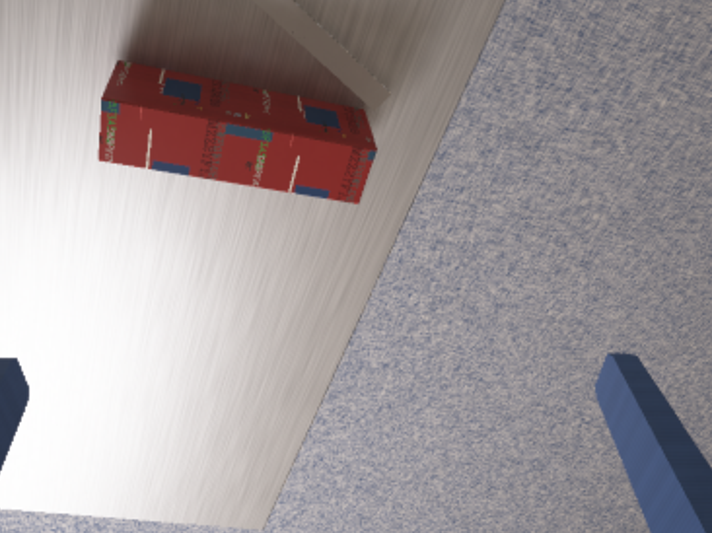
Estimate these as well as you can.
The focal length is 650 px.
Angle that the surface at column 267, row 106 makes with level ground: 90 degrees
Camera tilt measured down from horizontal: 51 degrees
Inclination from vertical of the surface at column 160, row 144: 90 degrees
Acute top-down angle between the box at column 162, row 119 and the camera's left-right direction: 16 degrees
